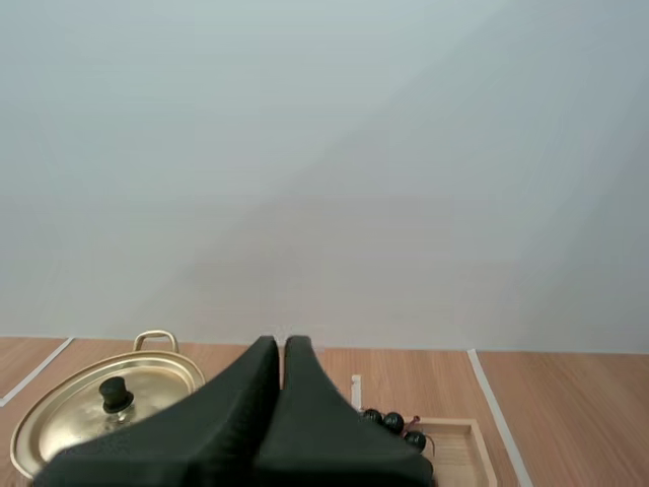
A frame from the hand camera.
### checking depth order, the lid @ (x=97, y=412) or the surface at (x=29, y=64) nearer the camera?
lid @ (x=97, y=412)

### What's the camera depth reading for the surface at (x=424, y=249)? Answer in meters. No need to be exact. Just the number.
0.51

### How much distance separates the camera from the surface at (x=376, y=190)? Answer in meters. No need to be exact. Just the number.
0.48

### How far off is the surface at (x=253, y=179) from whoever took this picture? Answer in meters. No need to be exact. Just the number.
0.49

### How far does the camera sit from the surface at (x=236, y=162)? Answer in meters. No need to be exact. Just the number.
0.48

### Checking: how far is the lid @ (x=97, y=412) from the surface at (x=253, y=179)? Answer in meters. No need to be exact. Just the number.
0.30

### Please tell me the depth of the surface at (x=371, y=215) as seen from the camera. Answer in meters. No need to be exact. Just the number.
0.49

### Give an estimate of the distance between the surface at (x=371, y=215) and the surface at (x=29, y=64). Answer in meters. No need to be exact. Just the number.
0.43

